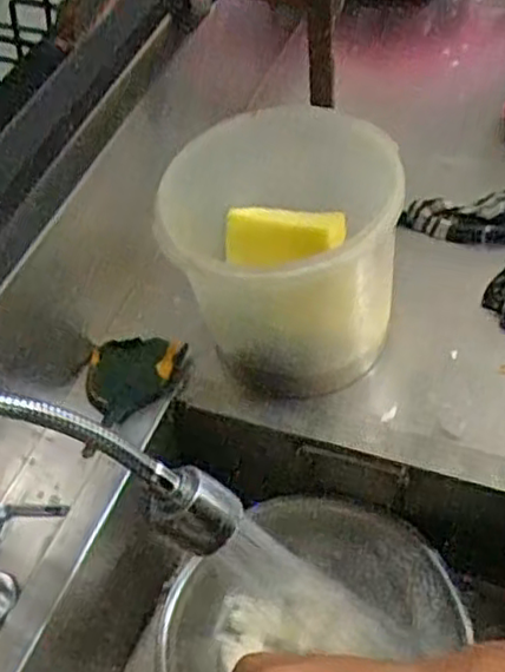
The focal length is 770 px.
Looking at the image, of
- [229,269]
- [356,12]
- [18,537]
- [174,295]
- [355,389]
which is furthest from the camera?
[356,12]

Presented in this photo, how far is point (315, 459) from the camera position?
0.725 metres

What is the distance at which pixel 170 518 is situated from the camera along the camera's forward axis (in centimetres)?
50.3

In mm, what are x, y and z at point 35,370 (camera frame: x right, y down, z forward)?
(-214, 35, 778)

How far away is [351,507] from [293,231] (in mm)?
282

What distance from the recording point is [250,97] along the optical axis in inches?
42.17

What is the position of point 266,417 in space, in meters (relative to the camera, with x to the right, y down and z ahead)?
(0.013, 0.078, 0.734)

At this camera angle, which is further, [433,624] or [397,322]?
[397,322]

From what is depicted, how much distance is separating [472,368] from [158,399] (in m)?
0.304

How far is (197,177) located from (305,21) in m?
0.277

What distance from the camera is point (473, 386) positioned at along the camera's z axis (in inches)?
28.42

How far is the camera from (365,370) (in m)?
0.759

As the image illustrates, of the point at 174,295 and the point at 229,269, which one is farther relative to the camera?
the point at 174,295

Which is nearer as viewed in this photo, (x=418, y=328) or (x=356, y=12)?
(x=418, y=328)

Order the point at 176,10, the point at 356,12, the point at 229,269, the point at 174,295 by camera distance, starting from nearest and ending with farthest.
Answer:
the point at 229,269, the point at 174,295, the point at 176,10, the point at 356,12

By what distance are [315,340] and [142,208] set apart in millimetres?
286

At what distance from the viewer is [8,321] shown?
768mm

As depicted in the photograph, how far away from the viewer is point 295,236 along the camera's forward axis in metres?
0.719

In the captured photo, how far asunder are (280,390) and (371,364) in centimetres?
9.7

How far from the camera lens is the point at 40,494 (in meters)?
0.731

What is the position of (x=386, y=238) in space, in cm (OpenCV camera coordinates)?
(11.2, -8.1, 64.1)

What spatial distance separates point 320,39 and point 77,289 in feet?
1.422

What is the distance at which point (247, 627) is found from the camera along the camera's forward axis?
750 mm
